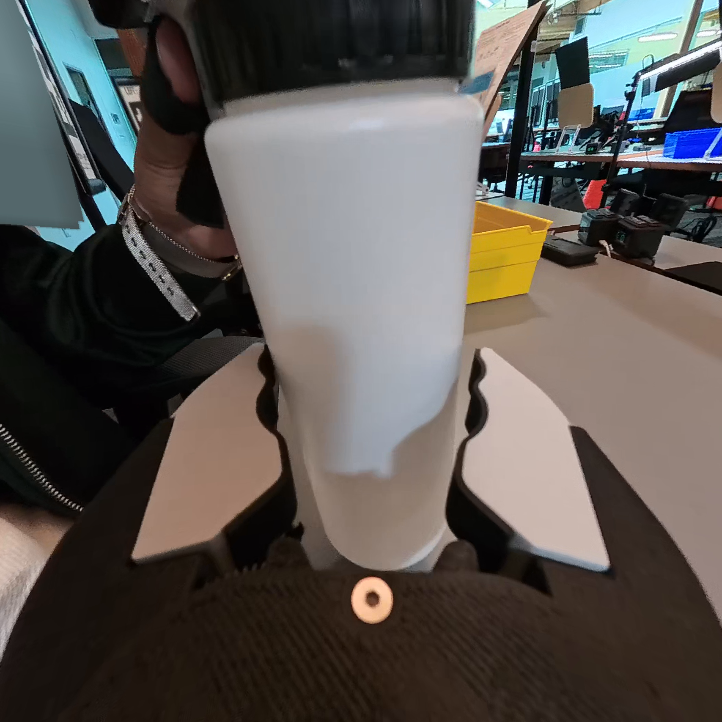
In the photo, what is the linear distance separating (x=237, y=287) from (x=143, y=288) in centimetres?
6.4

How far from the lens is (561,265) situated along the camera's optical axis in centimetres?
58.5

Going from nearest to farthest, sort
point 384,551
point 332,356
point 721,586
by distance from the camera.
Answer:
point 332,356 < point 384,551 < point 721,586

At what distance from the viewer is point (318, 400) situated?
0.10 metres

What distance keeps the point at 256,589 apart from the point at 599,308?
52.2cm

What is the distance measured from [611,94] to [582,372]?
691.5 cm

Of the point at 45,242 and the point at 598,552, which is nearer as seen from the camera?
the point at 598,552

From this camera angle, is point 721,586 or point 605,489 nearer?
point 605,489

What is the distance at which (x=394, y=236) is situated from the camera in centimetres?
7.0

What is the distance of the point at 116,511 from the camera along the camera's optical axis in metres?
0.07

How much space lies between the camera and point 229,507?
68 mm

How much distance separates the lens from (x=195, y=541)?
62 millimetres

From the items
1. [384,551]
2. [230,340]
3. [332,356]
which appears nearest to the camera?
[332,356]

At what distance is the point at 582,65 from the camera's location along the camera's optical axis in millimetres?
2034

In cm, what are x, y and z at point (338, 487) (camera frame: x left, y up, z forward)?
(0.7, -4.2, 11.2)

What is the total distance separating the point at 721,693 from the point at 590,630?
0.02 metres

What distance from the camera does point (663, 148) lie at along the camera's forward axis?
6.358 ft

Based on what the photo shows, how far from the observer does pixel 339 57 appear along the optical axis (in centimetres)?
5.7

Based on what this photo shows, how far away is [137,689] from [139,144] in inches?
7.74

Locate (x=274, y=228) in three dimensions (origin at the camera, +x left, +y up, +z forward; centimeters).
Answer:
(1.8, 2.8, 7.2)

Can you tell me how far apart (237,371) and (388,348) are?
0.172 feet

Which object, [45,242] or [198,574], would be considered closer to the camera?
[198,574]

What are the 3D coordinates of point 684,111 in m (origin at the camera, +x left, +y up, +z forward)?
(-2.462, 1.890, 2.521)
